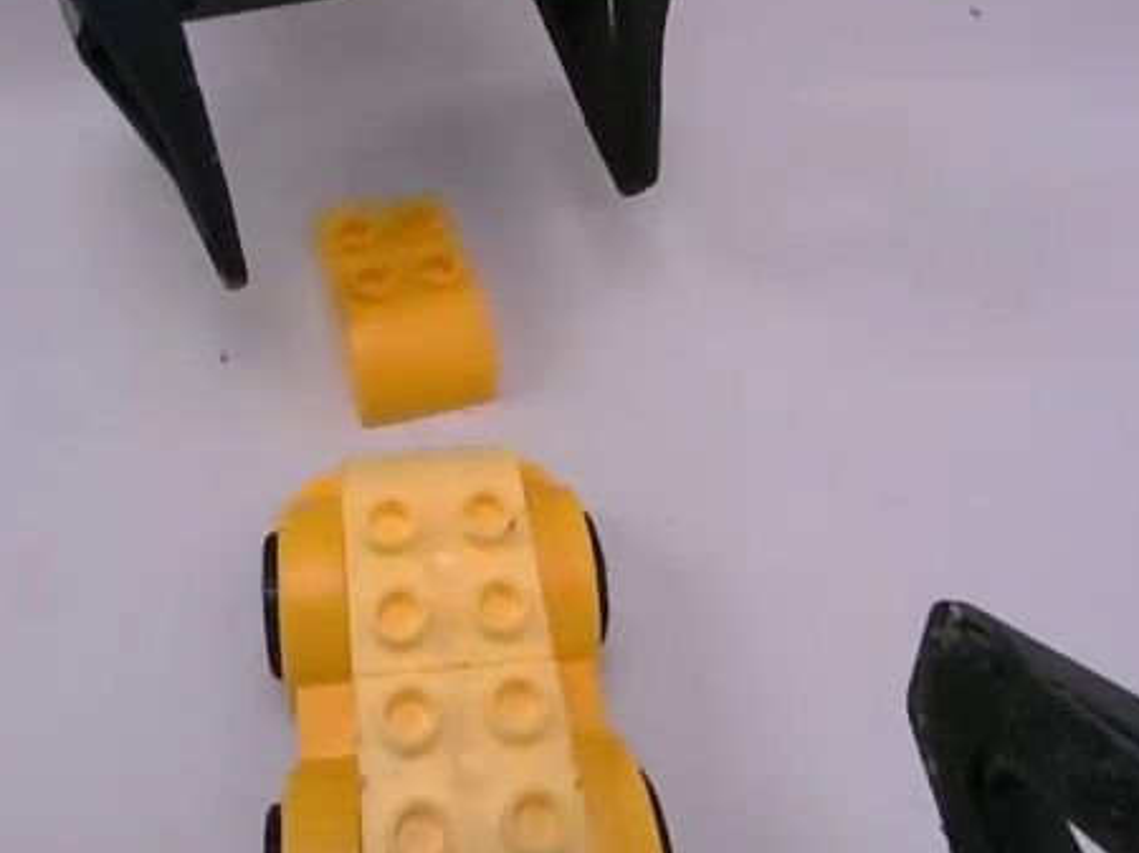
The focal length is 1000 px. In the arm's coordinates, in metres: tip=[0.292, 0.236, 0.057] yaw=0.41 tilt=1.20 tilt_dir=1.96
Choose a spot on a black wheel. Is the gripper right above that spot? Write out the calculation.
Black wheel: pixel (267, 565)
Where the gripper would land: (417, 825)
Error right in the image ~ -0.026 m
Error up in the image ~ 0.045 m
Image right, in the arm's axes = (cos(yaw), sin(yaw)) = (cos(0.41), sin(0.41)) = (0.917, 0.399)
Image up, in the arm's axes = (-sin(yaw), cos(yaw)) = (-0.399, 0.917)
Move = error right * image right + error up * image up = -0.026 * (0.917, 0.399) + 0.045 * (-0.399, 0.917) = (-0.042, 0.031) m
New position = tip + move = (0.292, 0.236) + (-0.042, 0.031) = (0.250, 0.267) m
Distance to move = sqrt((-0.042)**2 + 0.031**2) = 0.052 m
Lined up (within 0.02 m)? 0.052 >= 0.02, so no
